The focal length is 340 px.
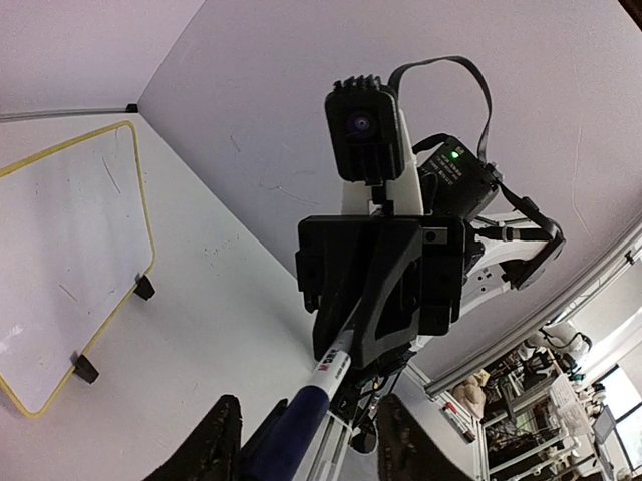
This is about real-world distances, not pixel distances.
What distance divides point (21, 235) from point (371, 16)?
67.9 centimetres

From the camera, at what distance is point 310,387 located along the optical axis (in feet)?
0.31

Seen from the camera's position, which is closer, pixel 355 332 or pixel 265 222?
pixel 355 332

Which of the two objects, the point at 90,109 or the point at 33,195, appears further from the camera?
the point at 90,109

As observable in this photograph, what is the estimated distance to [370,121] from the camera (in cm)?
15.9

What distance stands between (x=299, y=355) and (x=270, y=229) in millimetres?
303

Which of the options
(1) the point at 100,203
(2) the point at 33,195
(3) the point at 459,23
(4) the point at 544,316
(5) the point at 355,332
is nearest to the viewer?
(5) the point at 355,332

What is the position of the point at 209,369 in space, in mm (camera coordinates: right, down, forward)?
(-142, 186, 433)

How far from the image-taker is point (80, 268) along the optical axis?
29.8cm

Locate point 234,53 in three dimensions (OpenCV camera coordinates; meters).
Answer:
(-0.177, -0.411, 0.689)

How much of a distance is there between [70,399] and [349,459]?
1.340 ft

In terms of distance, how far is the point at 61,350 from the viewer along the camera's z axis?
26.1 cm

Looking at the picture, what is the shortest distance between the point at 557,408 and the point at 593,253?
1.14m

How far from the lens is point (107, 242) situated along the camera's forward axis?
0.35 m

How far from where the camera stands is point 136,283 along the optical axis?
416 millimetres

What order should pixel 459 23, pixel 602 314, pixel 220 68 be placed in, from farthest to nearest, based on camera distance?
pixel 602 314
pixel 220 68
pixel 459 23

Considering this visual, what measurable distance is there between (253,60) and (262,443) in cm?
75.7

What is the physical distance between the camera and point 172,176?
0.68 m

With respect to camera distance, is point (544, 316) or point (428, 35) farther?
point (544, 316)

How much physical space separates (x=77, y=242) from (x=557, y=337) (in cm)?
222.8

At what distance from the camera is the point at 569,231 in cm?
57.5

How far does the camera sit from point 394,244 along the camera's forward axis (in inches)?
6.37

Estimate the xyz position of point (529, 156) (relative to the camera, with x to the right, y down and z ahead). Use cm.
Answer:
(42.6, -15.2, 56.7)
